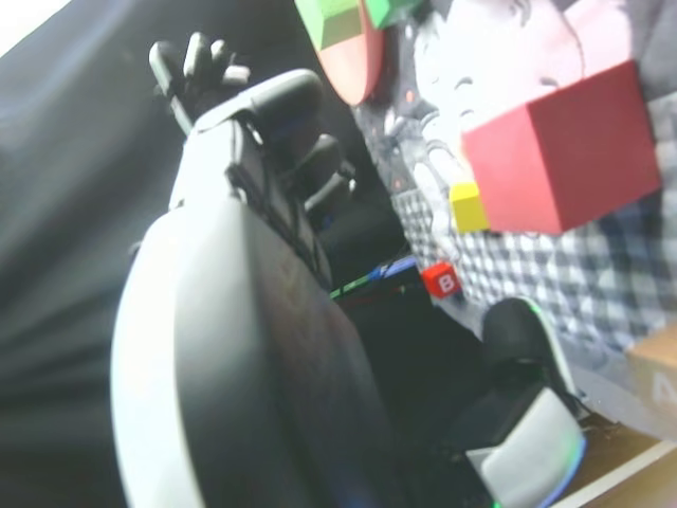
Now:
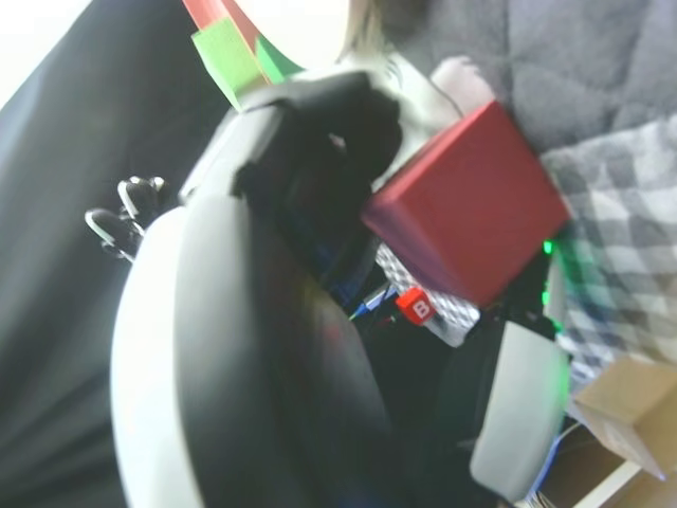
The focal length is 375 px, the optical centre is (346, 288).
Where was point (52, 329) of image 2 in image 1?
[64, 241]
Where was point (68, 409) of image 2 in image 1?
[68, 322]
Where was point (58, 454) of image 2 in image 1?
[54, 364]
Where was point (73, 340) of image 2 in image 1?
[83, 256]
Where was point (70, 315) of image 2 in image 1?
[84, 231]
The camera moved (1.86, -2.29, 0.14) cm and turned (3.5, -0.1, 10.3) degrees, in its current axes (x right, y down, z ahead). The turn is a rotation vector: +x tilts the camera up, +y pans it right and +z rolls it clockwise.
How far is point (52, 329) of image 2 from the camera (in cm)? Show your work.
In image 1: (64, 241)
Lens distortion: too large to triangulate
Estimated depth ≈ 55.5 cm
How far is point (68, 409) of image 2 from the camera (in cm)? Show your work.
In image 1: (68, 322)
Lens distortion: too large to triangulate
Estimated depth ≈ 57.0 cm
